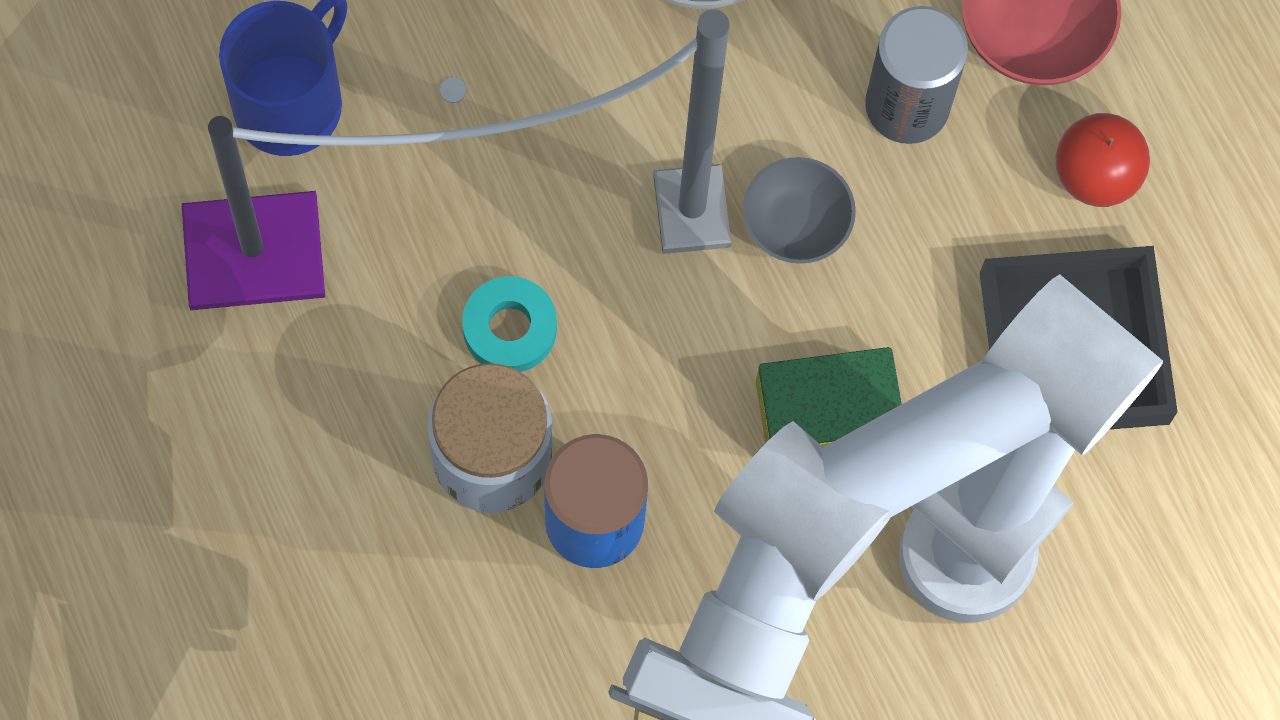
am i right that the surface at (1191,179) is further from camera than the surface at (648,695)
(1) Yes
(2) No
(1) Yes
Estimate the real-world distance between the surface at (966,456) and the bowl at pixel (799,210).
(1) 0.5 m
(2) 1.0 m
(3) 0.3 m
(1) 0.5 m
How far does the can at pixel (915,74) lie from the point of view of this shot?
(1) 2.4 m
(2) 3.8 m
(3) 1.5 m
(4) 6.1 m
(1) 2.4 m
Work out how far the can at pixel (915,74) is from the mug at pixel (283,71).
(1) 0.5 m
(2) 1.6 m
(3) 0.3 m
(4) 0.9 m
(1) 0.5 m
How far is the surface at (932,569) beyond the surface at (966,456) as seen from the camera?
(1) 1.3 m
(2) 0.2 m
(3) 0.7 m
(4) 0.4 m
(4) 0.4 m
